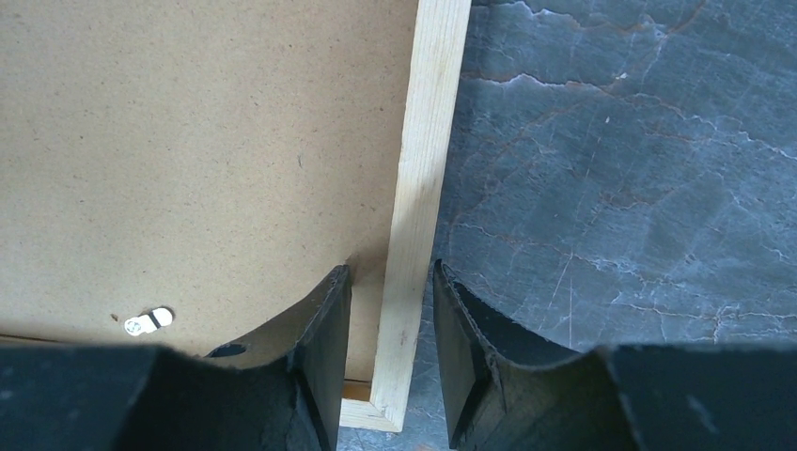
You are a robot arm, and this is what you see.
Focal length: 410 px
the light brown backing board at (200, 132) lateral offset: Left 66 millimeters.
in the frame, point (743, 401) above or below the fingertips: Below.
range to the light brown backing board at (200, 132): 140 millimeters.
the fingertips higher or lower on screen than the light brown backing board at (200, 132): Lower.
